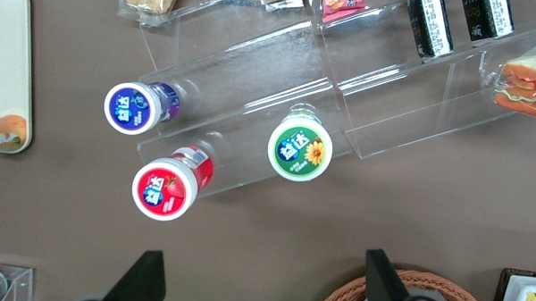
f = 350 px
1. Would turning the camera left swing it away from or toward the red-lidded canister @ x=164, y=188?
Toward
2. To set a cup down right next to the blue-lidded canister @ x=134, y=107, which side of the image should it go on, left or right?
Left
3. Should a gripper that must stay clear of the red-lidded canister @ x=164, y=188 avoid moving right from the green gum, as seen by the camera?
No
4. If a level laser beam moves downward across the image from its top, which of the blue-lidded canister @ x=134, y=107 or the red-lidded canister @ x=164, y=188 does it cross first?
The blue-lidded canister
5. After a 90-degree clockwise rotation of the image, is the blue-lidded canister @ x=134, y=107 positioned below or above the green gum?
Above
